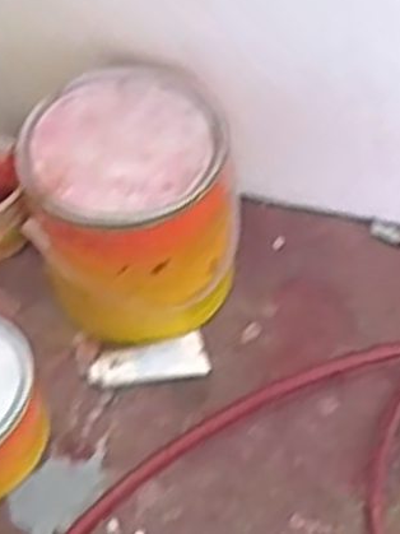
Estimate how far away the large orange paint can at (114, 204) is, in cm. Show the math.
Endpoints: (126, 64), (126, 345)
Actual size: about 22.4 cm
Apparent size = 345 - 64 = 281 px
Focal length: about 970 px
Depth = focal length * actual size / apparent size = 970 * 22.4 / 281 = 77.3 cm
